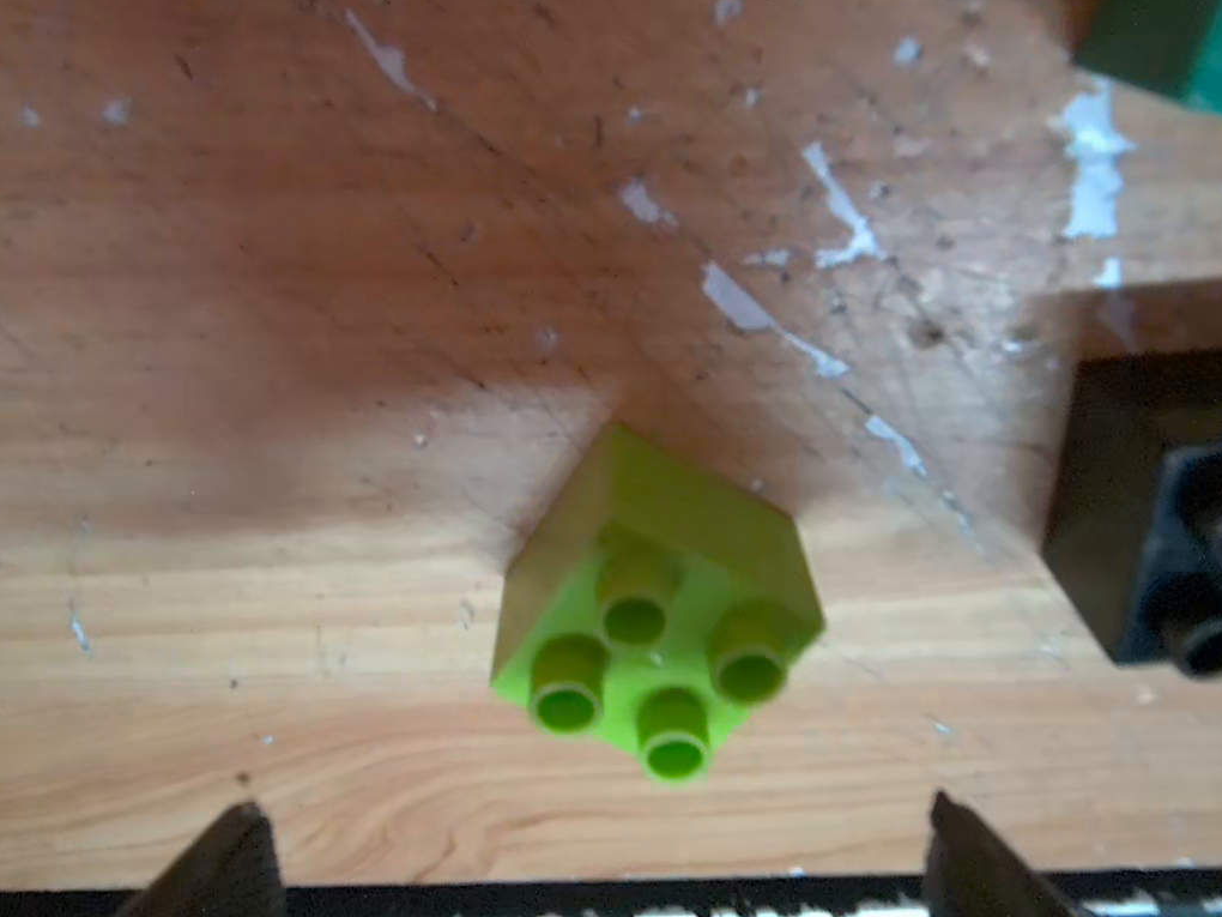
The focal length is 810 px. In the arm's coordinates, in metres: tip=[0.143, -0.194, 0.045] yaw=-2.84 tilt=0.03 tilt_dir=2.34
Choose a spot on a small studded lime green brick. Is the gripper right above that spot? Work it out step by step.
Small studded lime green brick: pixel (658, 631)
Spot straight below the gripper: (586, 736)
Error right in the picture ~ 0.009 m
Error up in the picture ~ 0.021 m
Picture right, in the arm's axes = (cos(yaw), sin(yaw)) = (cos(-2.84), sin(-2.84)) = (-0.955, -0.297)
Picture up, in the arm's axes = (-sin(yaw), cos(yaw)) = (0.297, -0.955)
Move = error right * picture right + error up * picture up = 0.009 * (-0.955, -0.297) + 0.021 * (0.297, -0.955) = (-0.002, -0.023) m
Goal = tip + move = (0.143, -0.194) + (-0.002, -0.023) = (0.141, -0.217) m
Length of the move = sqrt((-0.002)**2 + (-0.023)**2) = 0.023 m
Lined up (within 0.02 m)? 0.023 >= 0.02, so no
